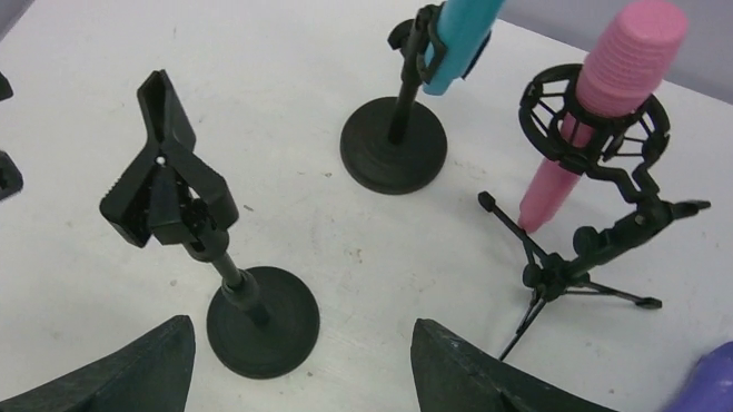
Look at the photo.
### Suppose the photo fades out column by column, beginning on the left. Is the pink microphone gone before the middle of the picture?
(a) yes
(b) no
b

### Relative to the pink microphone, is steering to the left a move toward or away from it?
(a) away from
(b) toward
a

